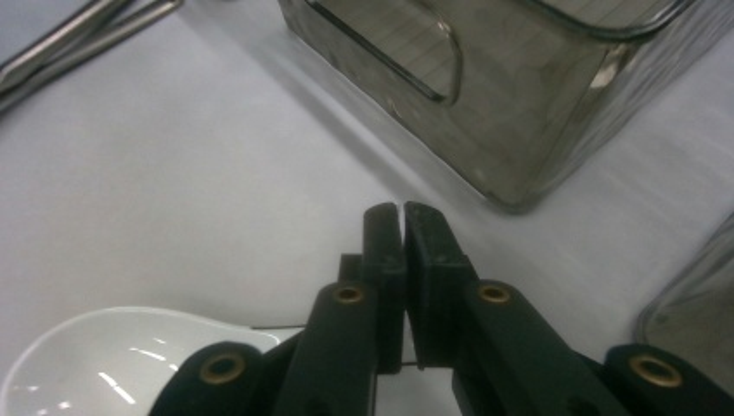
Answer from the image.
Question: what is distance between the surface at 277,250 and the surface at 399,125
Use inches. Number only.
Answer: 2.8

Question: The surface at 28,92: more than 12 in from the lens or not? Answer yes or no.
Answer: no

Question: What's the length of the vector from the surface at 473,321 to the surface at 729,255, in inches? Number only.
Answer: 3.5

